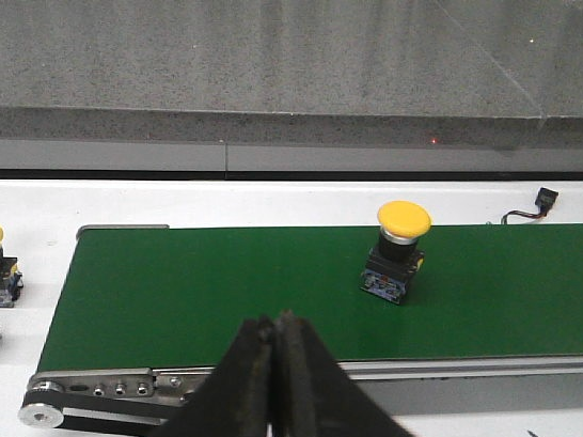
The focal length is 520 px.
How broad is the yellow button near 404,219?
3.9 centimetres.
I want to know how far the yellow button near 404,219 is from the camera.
38.8 centimetres.
